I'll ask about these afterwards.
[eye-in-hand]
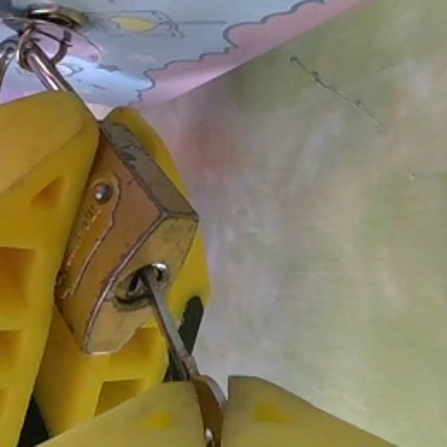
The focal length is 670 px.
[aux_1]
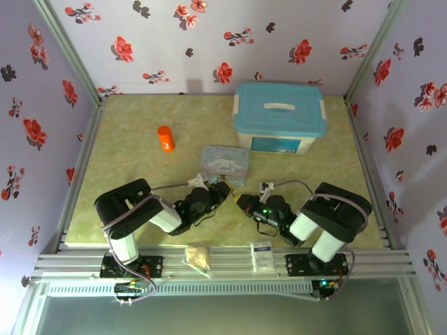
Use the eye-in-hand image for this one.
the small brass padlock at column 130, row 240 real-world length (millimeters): 34
